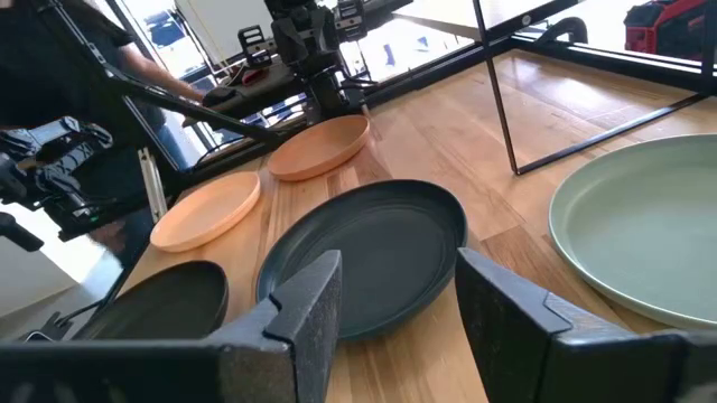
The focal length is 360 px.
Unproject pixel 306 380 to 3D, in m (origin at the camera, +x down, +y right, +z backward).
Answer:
(0.032, -0.011, -0.066)

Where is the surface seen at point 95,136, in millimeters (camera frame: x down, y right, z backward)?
(-149, -607, -811)

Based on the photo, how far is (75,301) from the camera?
233.2 centimetres

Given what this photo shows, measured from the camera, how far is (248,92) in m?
1.029

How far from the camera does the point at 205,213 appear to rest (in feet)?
1.983

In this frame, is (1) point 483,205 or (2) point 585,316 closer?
(2) point 585,316

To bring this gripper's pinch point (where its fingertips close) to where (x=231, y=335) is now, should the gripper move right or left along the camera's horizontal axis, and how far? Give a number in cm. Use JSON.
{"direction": "left", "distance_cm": 3.2}

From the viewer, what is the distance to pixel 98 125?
0.805 m

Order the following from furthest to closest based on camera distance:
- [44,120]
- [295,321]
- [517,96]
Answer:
[44,120]
[517,96]
[295,321]

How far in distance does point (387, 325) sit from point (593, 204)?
20.0 cm

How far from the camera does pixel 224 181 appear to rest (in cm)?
65.3

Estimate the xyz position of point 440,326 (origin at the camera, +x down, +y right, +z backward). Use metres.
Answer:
(0.090, 0.055, -0.263)

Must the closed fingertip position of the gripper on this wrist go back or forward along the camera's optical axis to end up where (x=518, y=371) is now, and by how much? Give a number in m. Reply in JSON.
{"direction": "back", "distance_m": 0.038}

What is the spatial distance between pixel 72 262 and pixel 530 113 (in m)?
3.107

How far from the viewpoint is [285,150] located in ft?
2.191

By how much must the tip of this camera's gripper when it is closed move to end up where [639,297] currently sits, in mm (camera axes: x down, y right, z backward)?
(41, 160, -116)

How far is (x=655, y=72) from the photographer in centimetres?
41.5

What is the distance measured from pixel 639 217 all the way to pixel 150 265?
57.7 centimetres

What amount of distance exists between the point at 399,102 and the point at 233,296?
474 millimetres

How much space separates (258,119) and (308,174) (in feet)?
1.868

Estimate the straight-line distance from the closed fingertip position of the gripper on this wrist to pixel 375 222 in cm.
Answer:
27.2

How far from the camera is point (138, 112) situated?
2.216ft

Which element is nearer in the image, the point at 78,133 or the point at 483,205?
the point at 483,205

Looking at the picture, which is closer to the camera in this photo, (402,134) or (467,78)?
(402,134)

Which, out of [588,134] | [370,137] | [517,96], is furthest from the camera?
[370,137]

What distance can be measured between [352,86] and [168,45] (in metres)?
2.882

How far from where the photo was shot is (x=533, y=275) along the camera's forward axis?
26.9 cm
